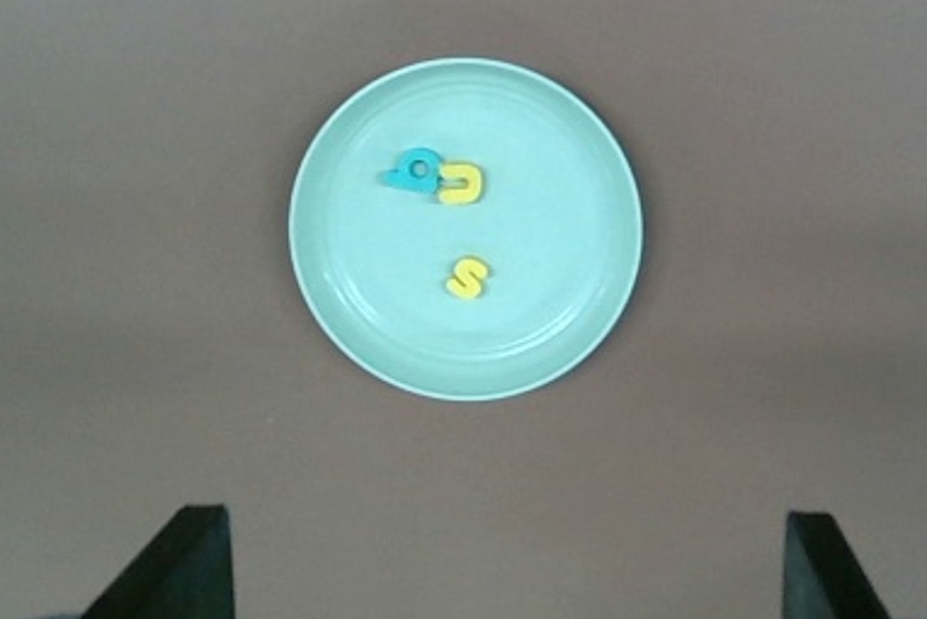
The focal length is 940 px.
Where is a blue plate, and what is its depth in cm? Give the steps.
Position in the image: (554, 224)
Edge pixels: (289, 229), (641, 229)
Size in pixels = 641 - 289 = 352 px
Actual size: about 19.9 cm
Depth = focal length * actual size / size in pixels = 940 * 19.9 / 352 = 53.1 cm
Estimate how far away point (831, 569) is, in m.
0.127
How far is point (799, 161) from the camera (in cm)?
55.2
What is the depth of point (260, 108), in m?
0.540
